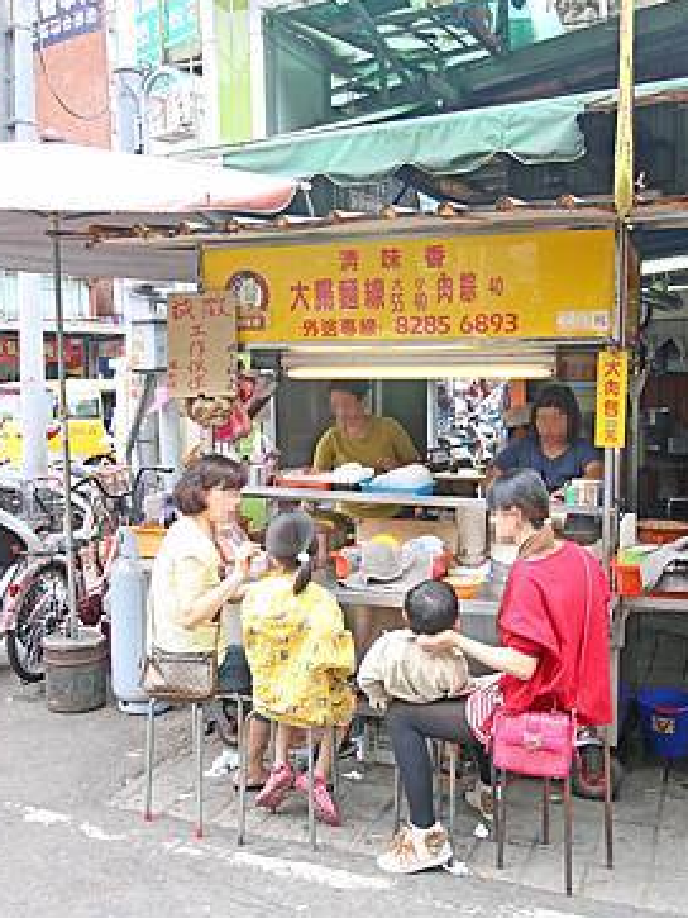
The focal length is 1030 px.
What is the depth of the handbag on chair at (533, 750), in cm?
355.5
